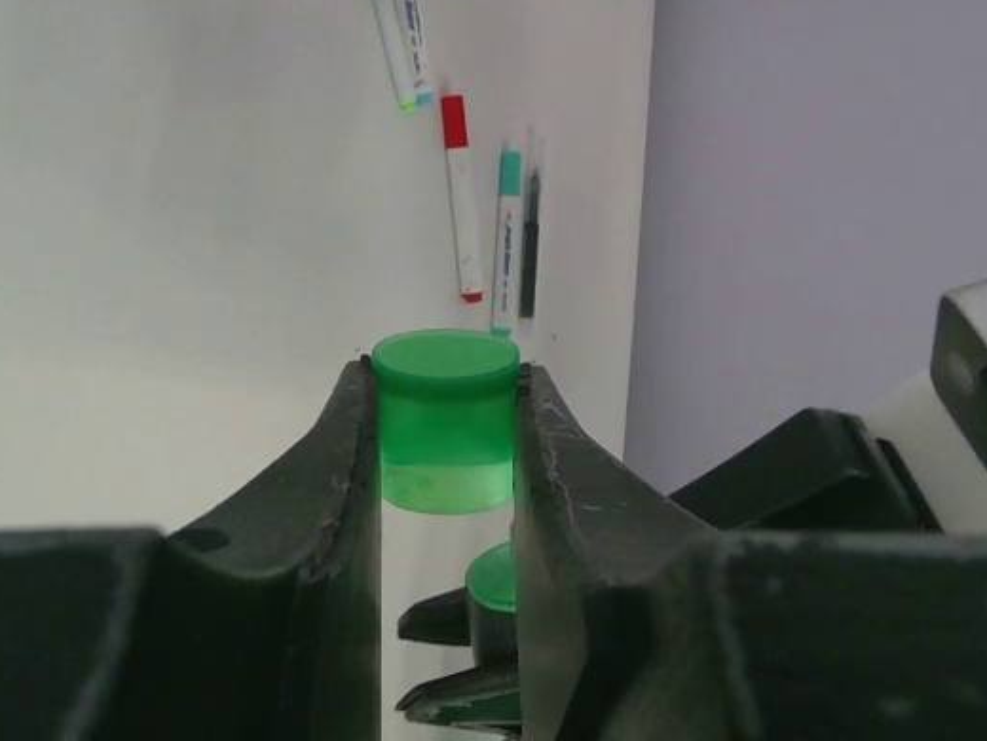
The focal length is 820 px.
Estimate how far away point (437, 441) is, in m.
0.138
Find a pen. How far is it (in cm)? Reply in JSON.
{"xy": [456, 137], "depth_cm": 47.4}
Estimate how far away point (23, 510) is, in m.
0.260
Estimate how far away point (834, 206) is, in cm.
74.4
